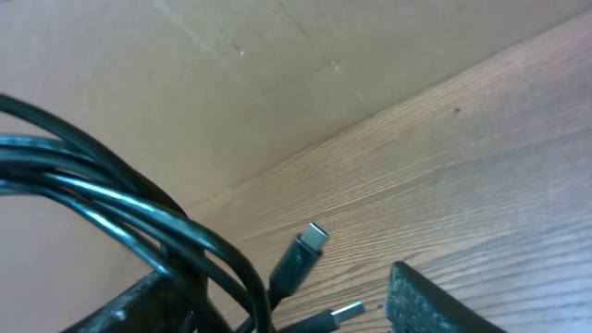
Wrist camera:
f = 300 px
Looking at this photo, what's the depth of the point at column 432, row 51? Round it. 0.42 meters
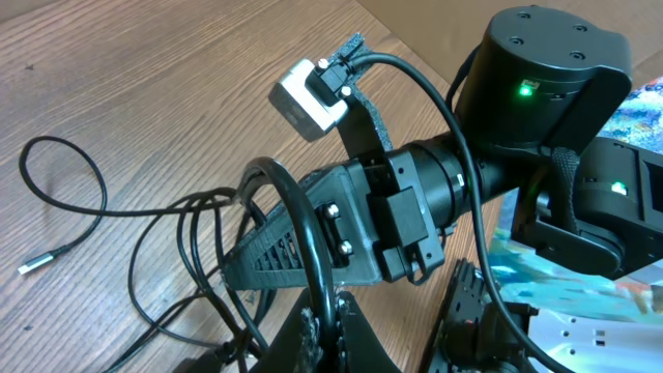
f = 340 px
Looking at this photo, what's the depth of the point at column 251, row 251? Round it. 0.17 meters
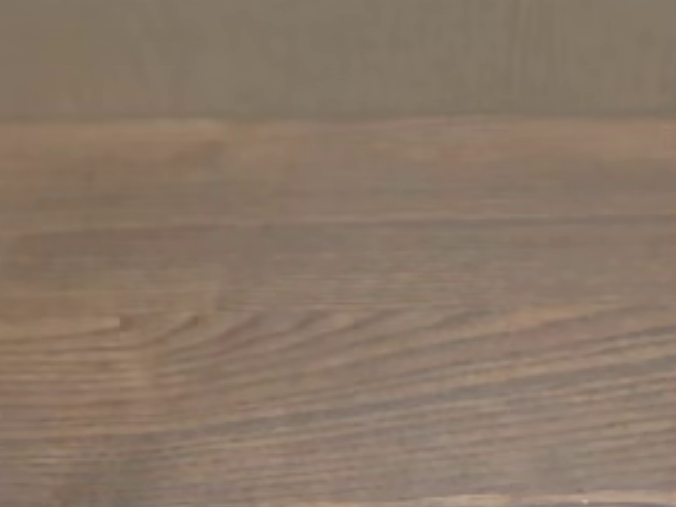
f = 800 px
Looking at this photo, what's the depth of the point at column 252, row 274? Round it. 0.43 meters
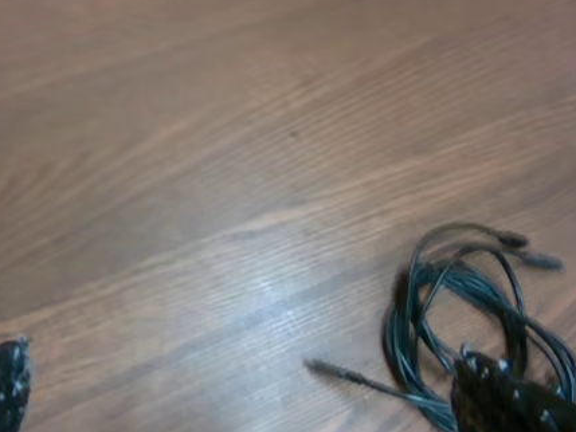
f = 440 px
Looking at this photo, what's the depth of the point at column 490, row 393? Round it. 0.09 meters
